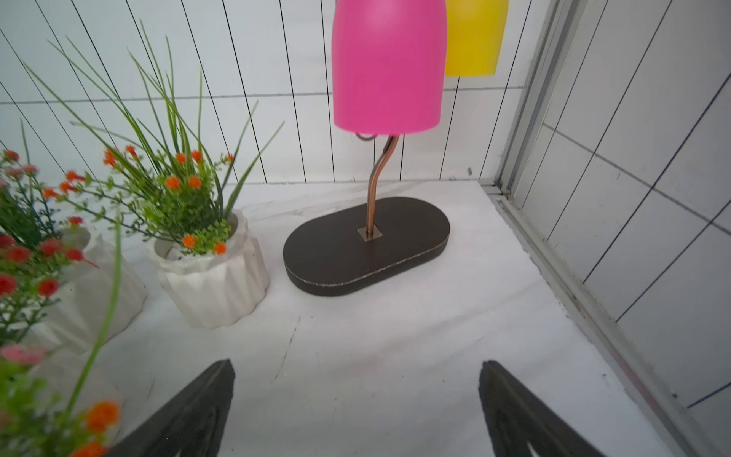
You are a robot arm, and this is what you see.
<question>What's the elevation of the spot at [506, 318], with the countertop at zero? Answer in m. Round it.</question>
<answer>It's 0.00 meters up.</answer>
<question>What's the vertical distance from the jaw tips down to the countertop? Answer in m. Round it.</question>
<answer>The drop is 0.12 meters.</answer>
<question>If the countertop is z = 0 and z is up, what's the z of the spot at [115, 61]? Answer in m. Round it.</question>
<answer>Its height is 0.19 meters.</answer>
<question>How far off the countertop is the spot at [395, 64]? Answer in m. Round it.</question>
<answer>It's 0.20 meters up.</answer>
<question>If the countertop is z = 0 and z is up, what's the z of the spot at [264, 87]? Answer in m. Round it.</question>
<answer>Its height is 0.15 meters.</answer>
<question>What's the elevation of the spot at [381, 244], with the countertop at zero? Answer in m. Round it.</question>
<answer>Its height is 0.02 meters.</answer>
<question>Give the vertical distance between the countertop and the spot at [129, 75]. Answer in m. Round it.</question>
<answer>It's 0.17 meters up.</answer>
